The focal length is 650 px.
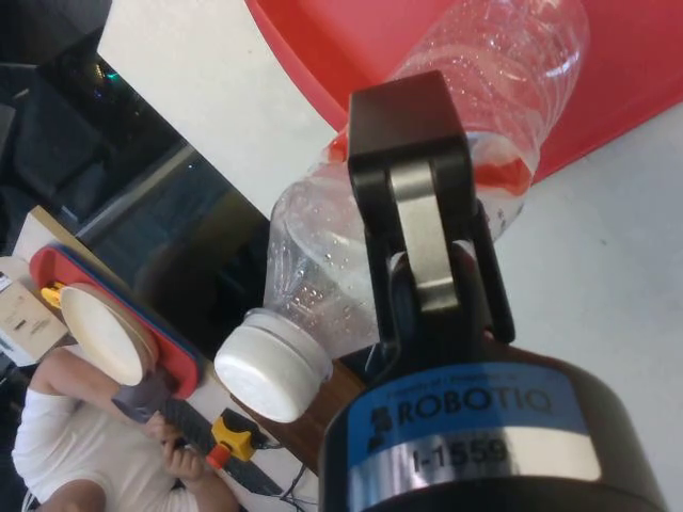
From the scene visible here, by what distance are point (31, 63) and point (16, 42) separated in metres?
0.080

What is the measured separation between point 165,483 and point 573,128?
165.1 centimetres

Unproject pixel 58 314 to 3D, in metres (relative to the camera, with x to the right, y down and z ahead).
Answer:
(-0.581, 0.094, 1.332)

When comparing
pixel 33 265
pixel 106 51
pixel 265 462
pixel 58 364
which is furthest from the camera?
pixel 58 364

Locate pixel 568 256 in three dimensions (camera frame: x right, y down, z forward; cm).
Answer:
(16.8, -0.8, 48.9)

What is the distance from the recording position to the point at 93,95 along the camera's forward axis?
137.1 cm

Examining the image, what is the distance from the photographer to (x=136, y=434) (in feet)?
5.850

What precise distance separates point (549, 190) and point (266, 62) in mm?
241

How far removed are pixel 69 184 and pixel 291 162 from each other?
1.122 meters

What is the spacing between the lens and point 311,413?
3.420ft

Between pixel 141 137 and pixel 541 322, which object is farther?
pixel 141 137

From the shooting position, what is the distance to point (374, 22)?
440mm

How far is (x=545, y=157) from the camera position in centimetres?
43.2

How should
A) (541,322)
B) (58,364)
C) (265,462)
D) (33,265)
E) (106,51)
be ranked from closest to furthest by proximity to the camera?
(541,322), (106,51), (33,265), (265,462), (58,364)

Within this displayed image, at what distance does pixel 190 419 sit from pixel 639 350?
1136mm

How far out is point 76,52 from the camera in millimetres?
1375

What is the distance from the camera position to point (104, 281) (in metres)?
1.165

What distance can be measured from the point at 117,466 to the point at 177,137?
2.861 feet

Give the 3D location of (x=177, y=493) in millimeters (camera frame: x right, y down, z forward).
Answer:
(-450, 612, 1773)

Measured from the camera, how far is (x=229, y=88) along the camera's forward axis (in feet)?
1.849

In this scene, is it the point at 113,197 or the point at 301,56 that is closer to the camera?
the point at 301,56

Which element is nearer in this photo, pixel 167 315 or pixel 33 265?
pixel 33 265

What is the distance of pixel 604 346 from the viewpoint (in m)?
0.534
